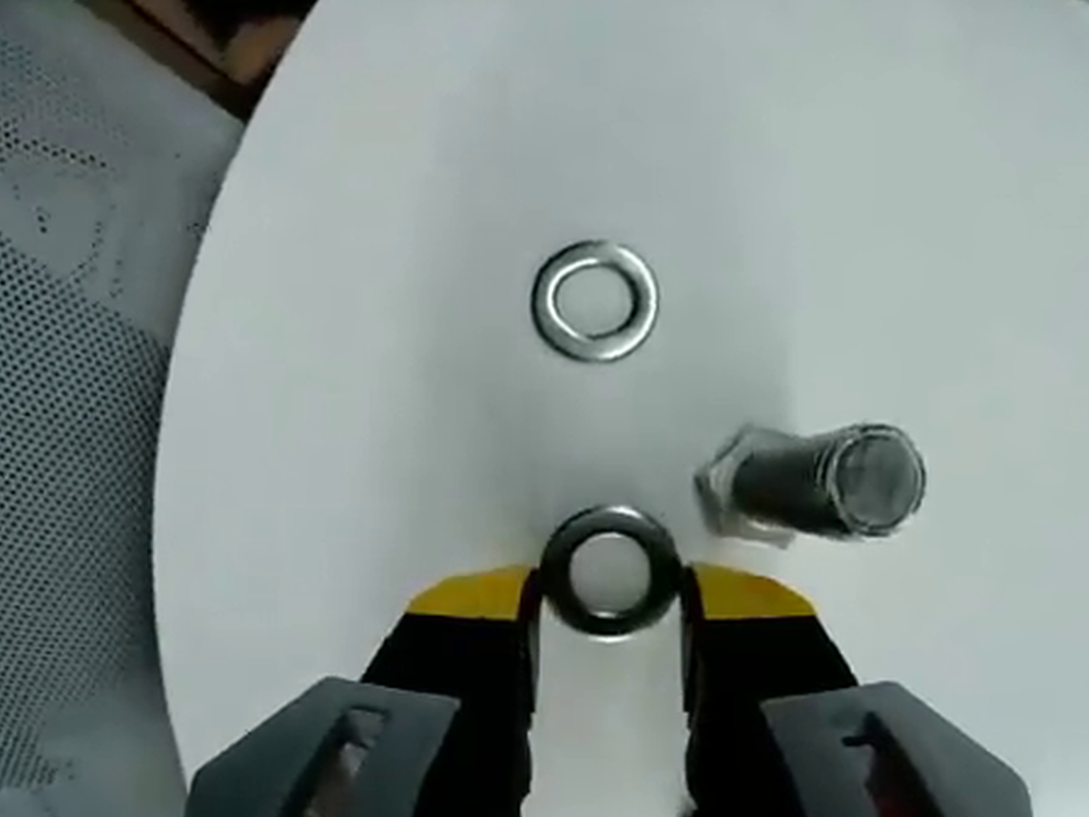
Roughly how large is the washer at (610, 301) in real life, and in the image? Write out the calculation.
Real size: about 3.5 cm
Opposite edges: (533, 301), (657, 301)
Apparent size = 657 - 533 = 124 px
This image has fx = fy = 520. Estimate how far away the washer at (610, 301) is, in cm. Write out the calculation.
Distance from the camera = focal length * real size / apparent size = 520 * 3.5 / 124 = 14.7 cm
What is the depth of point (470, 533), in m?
0.129
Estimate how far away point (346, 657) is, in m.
0.117
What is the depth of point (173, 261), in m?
0.160
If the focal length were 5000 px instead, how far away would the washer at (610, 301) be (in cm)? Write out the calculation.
Distance from the camera = focal length * real size / apparent size = 5000 * 3.5 / 124 = 141.1 cm
